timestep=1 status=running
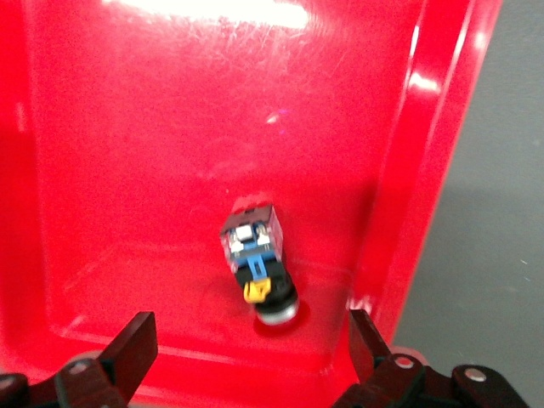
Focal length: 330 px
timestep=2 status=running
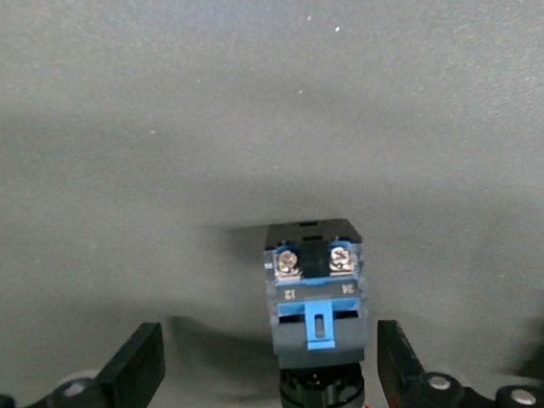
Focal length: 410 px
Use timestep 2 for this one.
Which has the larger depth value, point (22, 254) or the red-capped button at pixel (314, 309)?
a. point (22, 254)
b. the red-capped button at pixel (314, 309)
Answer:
a
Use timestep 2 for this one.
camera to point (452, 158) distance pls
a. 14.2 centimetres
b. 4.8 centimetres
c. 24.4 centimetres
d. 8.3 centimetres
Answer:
a
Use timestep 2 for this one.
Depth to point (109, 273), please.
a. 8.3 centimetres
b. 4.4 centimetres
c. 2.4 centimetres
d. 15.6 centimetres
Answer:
d
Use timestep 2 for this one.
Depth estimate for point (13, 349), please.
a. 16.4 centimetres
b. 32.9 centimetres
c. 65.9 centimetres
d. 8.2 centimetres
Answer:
a
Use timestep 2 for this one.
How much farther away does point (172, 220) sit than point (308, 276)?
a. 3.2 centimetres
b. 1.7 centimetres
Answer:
a
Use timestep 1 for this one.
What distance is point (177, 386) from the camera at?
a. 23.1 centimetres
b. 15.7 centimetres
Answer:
a
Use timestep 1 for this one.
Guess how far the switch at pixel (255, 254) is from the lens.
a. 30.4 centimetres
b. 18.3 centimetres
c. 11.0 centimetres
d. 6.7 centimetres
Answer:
b
